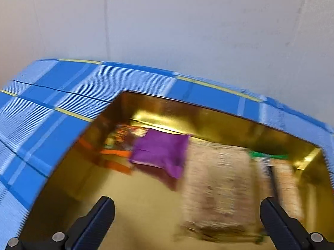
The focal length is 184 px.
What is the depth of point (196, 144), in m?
0.209
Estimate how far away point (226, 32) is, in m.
0.292
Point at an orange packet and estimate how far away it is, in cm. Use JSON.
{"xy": [121, 142], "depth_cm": 20.3}
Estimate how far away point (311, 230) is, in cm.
15.9
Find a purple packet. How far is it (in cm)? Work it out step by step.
Pixel: (160, 152)
Endpoints: (132, 146), (185, 158)
Size in the image = √((185 - 132)² + (158 - 146)²) = 54 px
Actual size ≈ 6.1 cm
Distance from the camera = focal length × actual size / size in the image = 184 × 6.1 / 54 = 20.8 cm
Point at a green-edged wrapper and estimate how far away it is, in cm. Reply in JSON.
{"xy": [266, 158], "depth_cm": 20.8}
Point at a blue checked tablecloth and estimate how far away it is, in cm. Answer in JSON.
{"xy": [39, 115], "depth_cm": 24.6}
